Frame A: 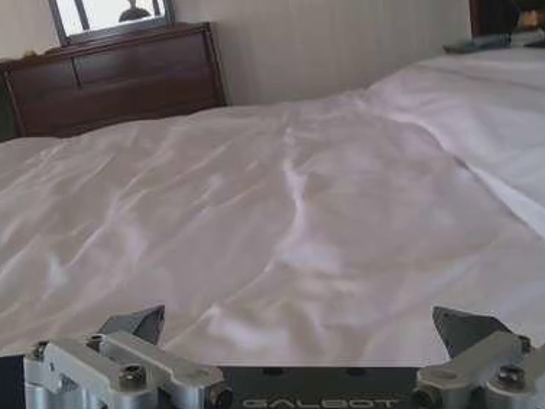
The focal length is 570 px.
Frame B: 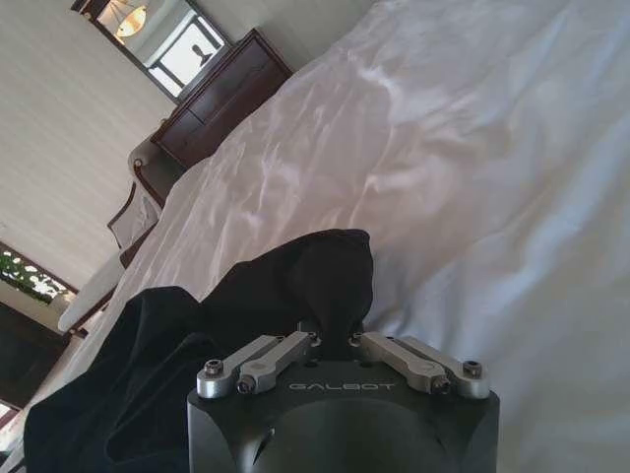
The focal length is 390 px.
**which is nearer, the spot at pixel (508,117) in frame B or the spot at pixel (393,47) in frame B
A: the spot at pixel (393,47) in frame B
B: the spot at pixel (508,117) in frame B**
B

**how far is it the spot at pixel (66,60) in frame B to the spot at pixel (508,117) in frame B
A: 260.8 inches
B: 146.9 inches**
B

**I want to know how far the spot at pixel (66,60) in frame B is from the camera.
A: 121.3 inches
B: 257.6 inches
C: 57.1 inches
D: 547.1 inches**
A

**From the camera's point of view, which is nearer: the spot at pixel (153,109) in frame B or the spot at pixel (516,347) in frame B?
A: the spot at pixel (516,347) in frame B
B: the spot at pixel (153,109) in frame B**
A

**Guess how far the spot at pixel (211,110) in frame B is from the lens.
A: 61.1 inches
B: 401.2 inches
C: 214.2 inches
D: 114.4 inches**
D

